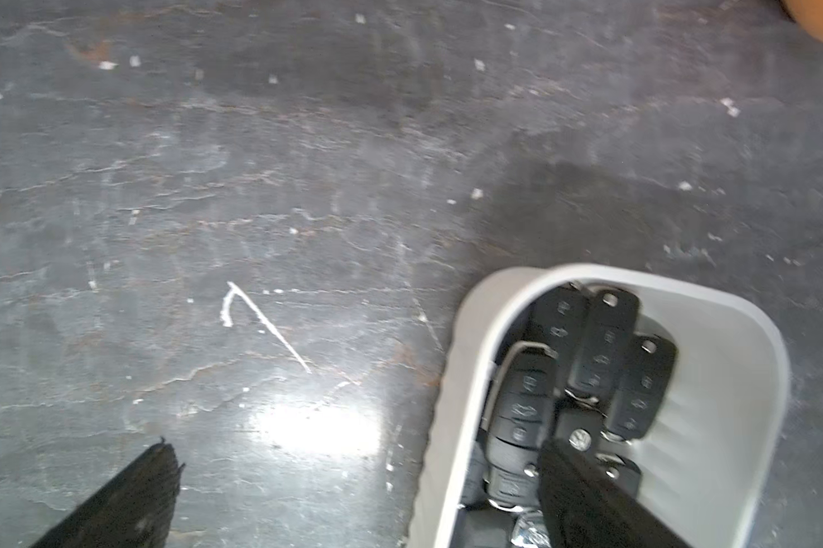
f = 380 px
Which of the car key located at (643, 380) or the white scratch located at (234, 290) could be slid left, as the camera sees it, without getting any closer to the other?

the white scratch

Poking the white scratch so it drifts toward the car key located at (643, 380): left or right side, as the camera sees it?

left

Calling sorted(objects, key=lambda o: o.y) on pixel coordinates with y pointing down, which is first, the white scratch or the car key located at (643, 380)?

the white scratch

